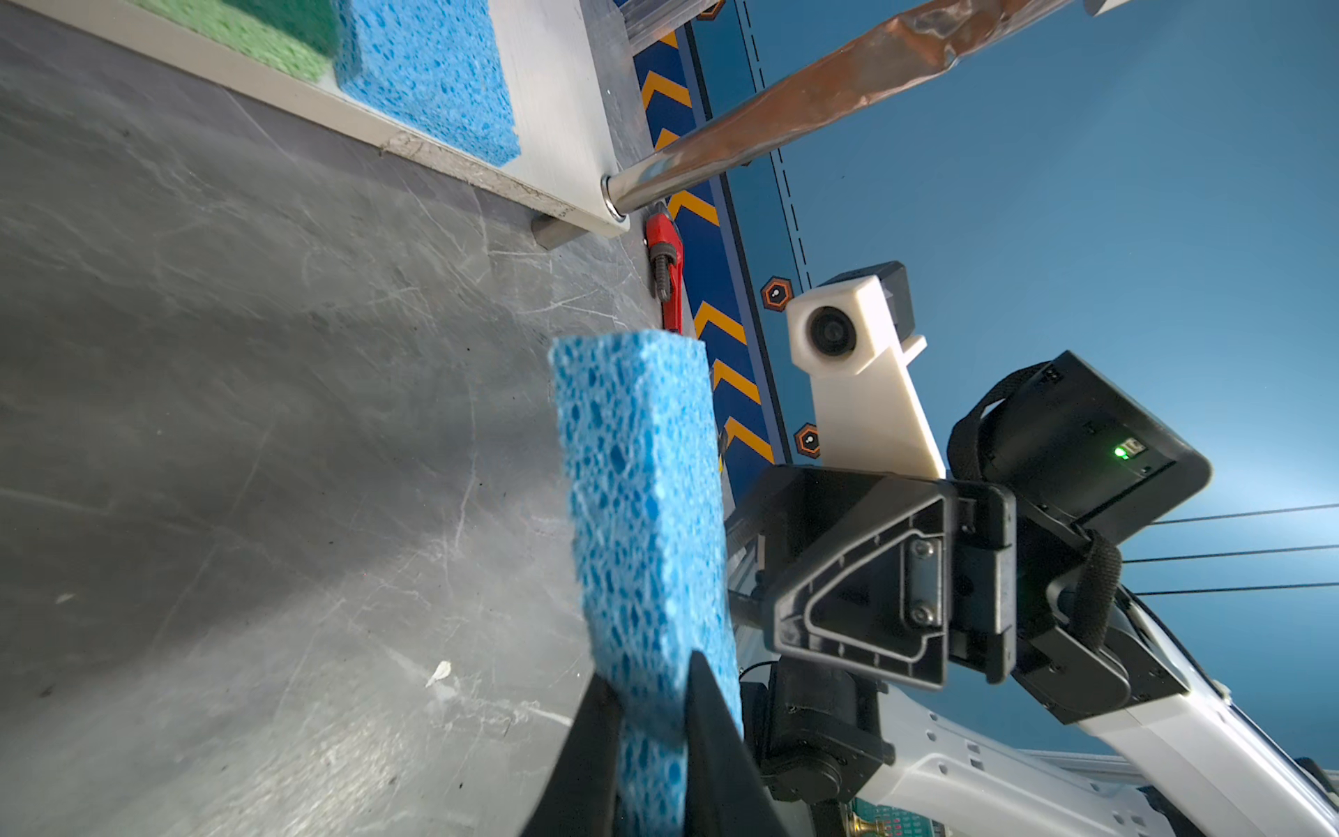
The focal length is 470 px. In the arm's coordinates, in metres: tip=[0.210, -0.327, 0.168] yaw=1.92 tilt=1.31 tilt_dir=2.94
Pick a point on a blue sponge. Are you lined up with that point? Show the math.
Blue sponge: pixel (415, 62)
Spot straight below the gripper: (253, 681)
Gap right in the image ≈ -0.053 m, after correcting for the viewing angle (in raw pixels, the point is right of the landing spot)
Gap up in the image ≈ 0.191 m
Image right, in the arm's axes = (cos(yaw), sin(yaw)) = (cos(1.92), sin(1.92)) = (-0.342, 0.940)
Image up, in the arm's axes = (-sin(yaw), cos(yaw)) = (-0.940, -0.342)
Move = gap right × image right + gap up × image up = -0.053 × (-0.342, 0.940) + 0.191 × (-0.940, -0.342) = (-0.161, -0.115) m
New position = tip + move = (0.210, -0.327) + (-0.161, -0.115) = (0.049, -0.442) m
Distance to move = √((-0.161)² + (-0.115)²) = 0.198 m
Lined up (within 0.02 m)? 0.198 ≥ 0.02, so no
